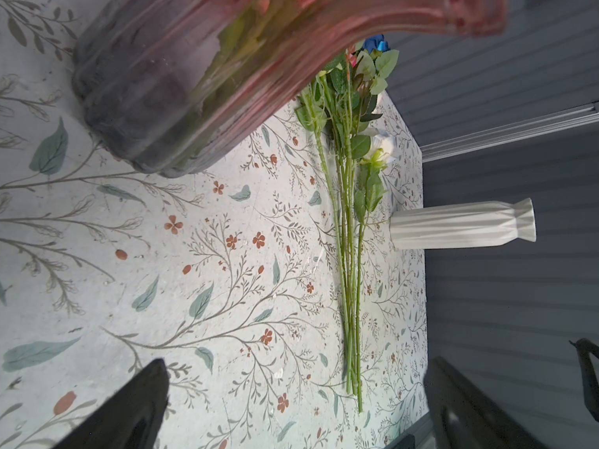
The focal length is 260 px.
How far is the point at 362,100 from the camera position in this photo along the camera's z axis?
0.411 meters

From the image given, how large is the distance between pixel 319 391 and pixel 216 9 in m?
0.375

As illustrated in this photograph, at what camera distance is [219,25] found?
10.2 centimetres

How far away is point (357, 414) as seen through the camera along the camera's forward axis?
412mm

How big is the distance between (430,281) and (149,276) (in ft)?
2.709

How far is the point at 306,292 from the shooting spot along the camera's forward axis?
13.44 inches

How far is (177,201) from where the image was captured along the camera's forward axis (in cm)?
21.8

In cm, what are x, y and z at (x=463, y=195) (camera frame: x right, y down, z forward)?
(51.1, -8.4, 83.0)

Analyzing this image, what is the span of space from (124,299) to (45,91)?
0.431ft

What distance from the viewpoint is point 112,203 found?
0.594 feet

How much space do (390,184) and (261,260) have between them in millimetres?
437

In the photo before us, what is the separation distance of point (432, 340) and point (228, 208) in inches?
30.32

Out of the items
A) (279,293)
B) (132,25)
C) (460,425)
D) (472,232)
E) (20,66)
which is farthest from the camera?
(472,232)

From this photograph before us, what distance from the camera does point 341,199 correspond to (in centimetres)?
40.7

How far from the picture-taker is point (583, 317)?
60.5 cm

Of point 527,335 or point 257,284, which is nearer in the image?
point 257,284

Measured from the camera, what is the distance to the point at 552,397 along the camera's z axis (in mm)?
603

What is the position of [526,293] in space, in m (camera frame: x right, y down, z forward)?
(0.575, 0.162, 0.677)

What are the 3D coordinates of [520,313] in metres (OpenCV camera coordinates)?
(0.558, 0.209, 0.674)

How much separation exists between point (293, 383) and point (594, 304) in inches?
28.70

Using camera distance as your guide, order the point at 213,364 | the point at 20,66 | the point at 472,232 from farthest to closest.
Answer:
1. the point at 472,232
2. the point at 213,364
3. the point at 20,66

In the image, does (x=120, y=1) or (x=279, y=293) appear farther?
(x=279, y=293)

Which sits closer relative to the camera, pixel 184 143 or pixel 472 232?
pixel 184 143
